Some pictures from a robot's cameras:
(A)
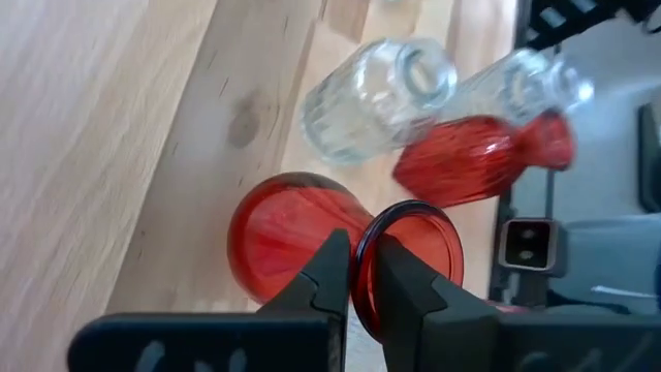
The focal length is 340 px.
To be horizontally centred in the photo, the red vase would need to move left.
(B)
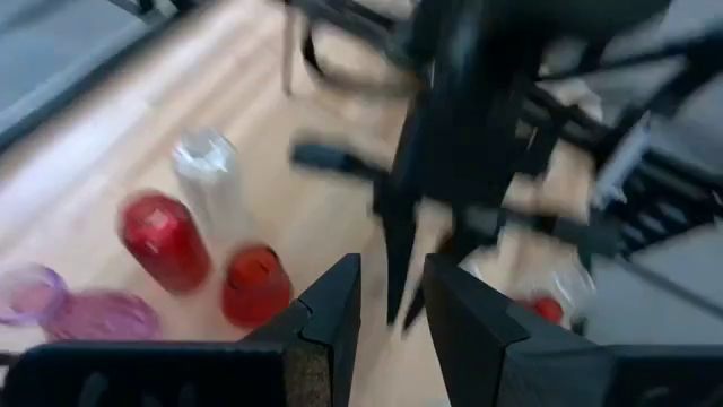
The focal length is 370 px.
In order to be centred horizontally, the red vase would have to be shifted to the right.
